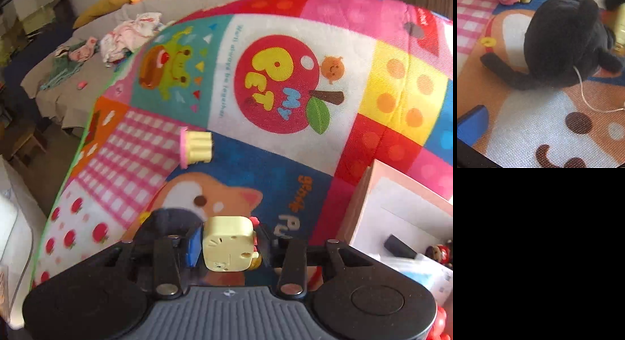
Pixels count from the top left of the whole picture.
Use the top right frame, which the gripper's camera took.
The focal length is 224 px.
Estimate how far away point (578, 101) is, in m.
0.195
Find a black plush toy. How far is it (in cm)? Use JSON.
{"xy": [561, 42], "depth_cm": 17.2}
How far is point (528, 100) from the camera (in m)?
0.181
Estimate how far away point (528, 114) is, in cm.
17.0
